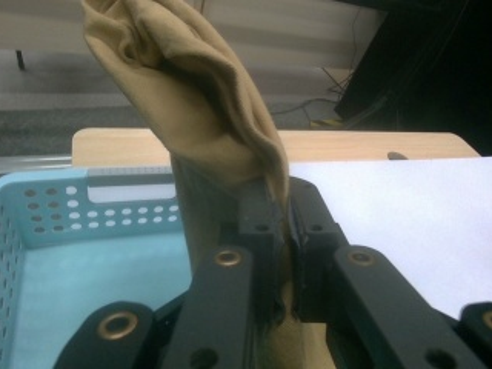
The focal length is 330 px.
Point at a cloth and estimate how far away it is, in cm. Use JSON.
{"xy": [174, 65], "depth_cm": 10.0}
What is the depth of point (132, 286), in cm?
30.6
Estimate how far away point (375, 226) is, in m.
0.449
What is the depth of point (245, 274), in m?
0.066
